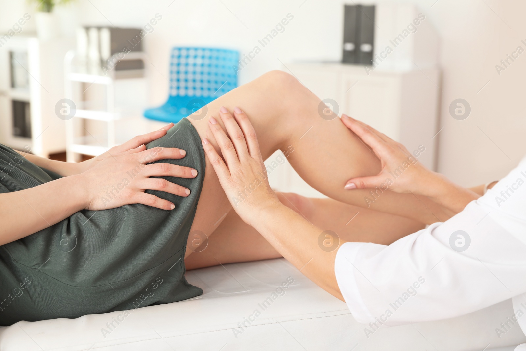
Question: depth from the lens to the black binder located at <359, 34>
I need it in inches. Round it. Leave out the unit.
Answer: 154

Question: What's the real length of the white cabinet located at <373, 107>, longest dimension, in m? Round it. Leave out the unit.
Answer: 0.94

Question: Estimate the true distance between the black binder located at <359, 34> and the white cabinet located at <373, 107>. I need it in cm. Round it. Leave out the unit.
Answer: 44

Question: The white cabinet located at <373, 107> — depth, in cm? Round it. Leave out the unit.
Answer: 373

